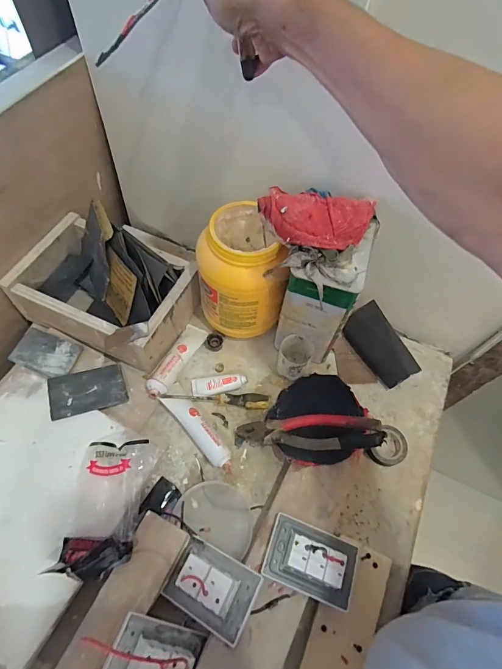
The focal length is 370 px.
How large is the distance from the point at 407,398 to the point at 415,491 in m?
0.159

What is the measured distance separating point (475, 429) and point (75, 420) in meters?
1.704

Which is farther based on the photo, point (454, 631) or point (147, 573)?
point (147, 573)

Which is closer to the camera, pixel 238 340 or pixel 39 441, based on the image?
pixel 39 441

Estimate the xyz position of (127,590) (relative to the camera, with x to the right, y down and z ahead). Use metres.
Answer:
(-0.160, 0.329, 0.476)

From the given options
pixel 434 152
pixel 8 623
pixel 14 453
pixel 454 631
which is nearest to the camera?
pixel 434 152

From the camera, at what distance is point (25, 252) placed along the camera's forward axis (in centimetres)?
67.4

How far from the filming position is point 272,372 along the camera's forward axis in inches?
27.60

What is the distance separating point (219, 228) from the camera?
2.062ft

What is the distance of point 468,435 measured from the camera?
66.57 inches

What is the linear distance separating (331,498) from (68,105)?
768mm

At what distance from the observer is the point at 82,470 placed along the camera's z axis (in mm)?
555

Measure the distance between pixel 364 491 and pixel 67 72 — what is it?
829mm

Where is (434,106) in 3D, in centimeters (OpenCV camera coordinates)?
(11.8, -14.7, 23.9)

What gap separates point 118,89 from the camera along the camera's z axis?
24.32 inches

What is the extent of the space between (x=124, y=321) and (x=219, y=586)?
45.2cm

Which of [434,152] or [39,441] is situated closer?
[434,152]

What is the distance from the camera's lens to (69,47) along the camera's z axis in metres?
0.649

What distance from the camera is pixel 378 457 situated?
24.20 inches

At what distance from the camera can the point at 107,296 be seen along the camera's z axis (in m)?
0.701

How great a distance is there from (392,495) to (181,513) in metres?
0.338

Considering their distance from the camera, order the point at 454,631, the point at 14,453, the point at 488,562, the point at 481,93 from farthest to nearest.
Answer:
1. the point at 488,562
2. the point at 14,453
3. the point at 454,631
4. the point at 481,93

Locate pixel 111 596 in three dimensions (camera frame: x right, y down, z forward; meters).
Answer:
(-0.177, 0.333, 0.470)
